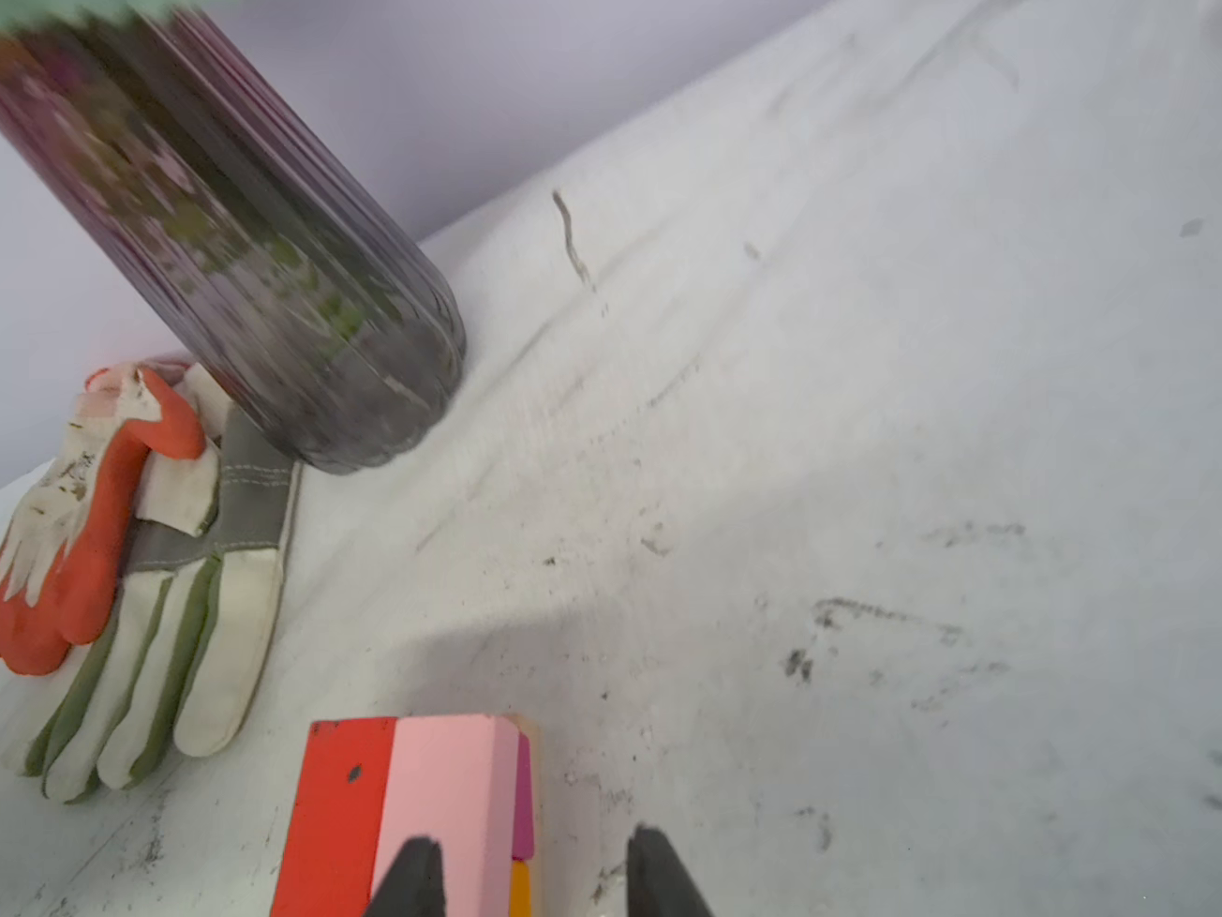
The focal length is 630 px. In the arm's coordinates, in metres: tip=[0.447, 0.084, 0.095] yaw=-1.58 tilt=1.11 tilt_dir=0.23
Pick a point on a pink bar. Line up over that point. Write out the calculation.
Pink bar: at (454, 758)
Spot straight below the gripper: (671, 899)
Offset right in the picture ≈ -0.037 m
Offset up in the picture ≈ 0.028 m
Picture right, in the arm's axes = (cos(yaw), sin(yaw)) = (cos(-1.58), sin(-1.58)) = (-0.009, -1.000)
Picture up, in the arm's axes = (-sin(yaw), cos(yaw)) = (1.000, -0.009)
Move = offset right × picture right + offset up × picture up = -0.037 × (-0.009, -1.000) + 0.028 × (1.000, -0.009) = (0.028, 0.037) m
Target = tip + move = (0.447, 0.084) + (0.028, 0.037) = (0.475, 0.121) m
Length of the move = √(0.028² + 0.037²) = 0.046 m
Lined up before moving (within 0.02 m)? 0.046 ≥ 0.02, so no
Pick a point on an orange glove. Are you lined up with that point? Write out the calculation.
Orange glove: at (54, 578)
Spot straight below the gripper: (671, 899)
Offset right in the picture ≈ -0.278 m
Offset up in the picture ≈ 0.135 m
Picture right, in the arm's axes = (cos(yaw), sin(yaw)) = (cos(-1.58), sin(-1.58)) = (-0.009, -1.000)
Picture up, in the arm's axes = (-sin(yaw), cos(yaw)) = (1.000, -0.009)
Move = offset right × picture right + offset up × picture up = -0.278 × (-0.009, -1.000) + 0.135 × (1.000, -0.009) = (0.138, 0.277) m
Target = tip + move = (0.447, 0.084) + (0.138, 0.277) = (0.585, 0.361) m
Length of the move = √(0.138² + 0.277²) = 0.309 m
Lined up (within 0.02 m)? 0.309 ≥ 0.02, so no
